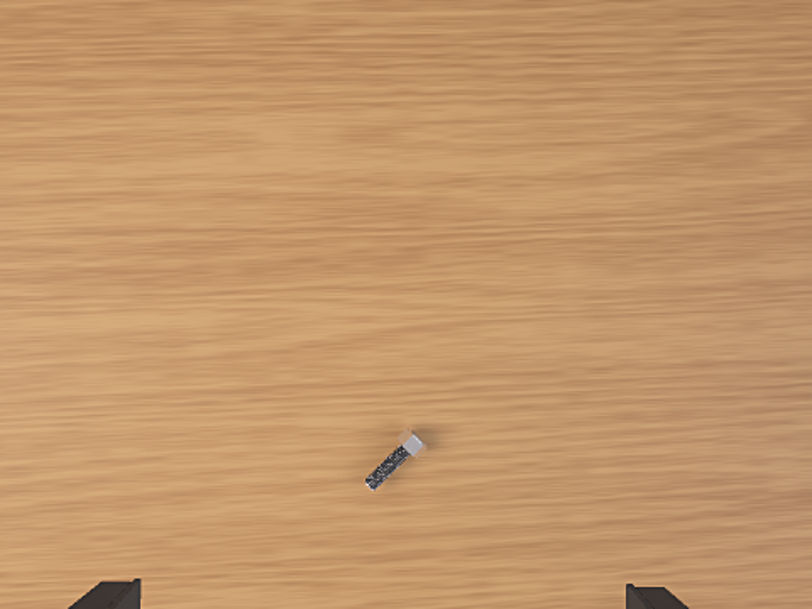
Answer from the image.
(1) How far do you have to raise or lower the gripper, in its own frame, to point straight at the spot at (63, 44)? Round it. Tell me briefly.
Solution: Nudge it 6 inches up.
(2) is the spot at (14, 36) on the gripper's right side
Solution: No.
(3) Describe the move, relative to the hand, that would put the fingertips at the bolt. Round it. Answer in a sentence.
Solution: I'd say 0 inches to the right, 0 inches up and 4 inches forward.
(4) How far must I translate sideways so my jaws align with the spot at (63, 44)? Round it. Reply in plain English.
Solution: 5 inches to the left to line up with the spot at (63, 44).
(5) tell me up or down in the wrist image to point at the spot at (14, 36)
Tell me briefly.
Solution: Up, as the camera sees it.
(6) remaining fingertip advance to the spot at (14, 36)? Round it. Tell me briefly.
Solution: That'd be 4 inches.
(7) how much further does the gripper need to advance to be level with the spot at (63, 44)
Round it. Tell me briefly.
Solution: 4 inches forward.
